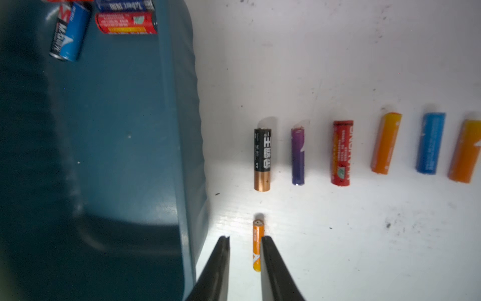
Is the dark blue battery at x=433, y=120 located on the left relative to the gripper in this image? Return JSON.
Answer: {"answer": false}
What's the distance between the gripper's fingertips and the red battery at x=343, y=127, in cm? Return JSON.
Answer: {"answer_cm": 10.3}
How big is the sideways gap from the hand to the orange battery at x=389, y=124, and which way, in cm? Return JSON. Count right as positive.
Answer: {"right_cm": 10.7}
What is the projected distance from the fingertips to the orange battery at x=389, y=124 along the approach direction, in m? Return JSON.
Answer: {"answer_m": 0.055}
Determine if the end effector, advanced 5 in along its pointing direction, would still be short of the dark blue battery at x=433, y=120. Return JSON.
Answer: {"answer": false}
